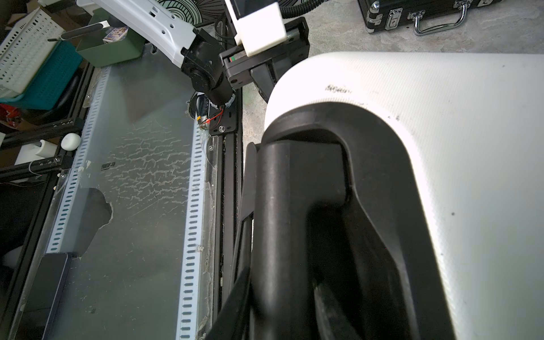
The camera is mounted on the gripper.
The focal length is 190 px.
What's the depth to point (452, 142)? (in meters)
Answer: 0.087 meters.
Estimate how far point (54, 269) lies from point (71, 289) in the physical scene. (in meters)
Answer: 0.060 meters.
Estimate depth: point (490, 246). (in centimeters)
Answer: 7.5 centimeters.
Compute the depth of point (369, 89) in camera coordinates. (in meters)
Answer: 0.101 meters.
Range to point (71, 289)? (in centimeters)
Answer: 41.0 centimeters.
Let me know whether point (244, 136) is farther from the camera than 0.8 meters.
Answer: No.
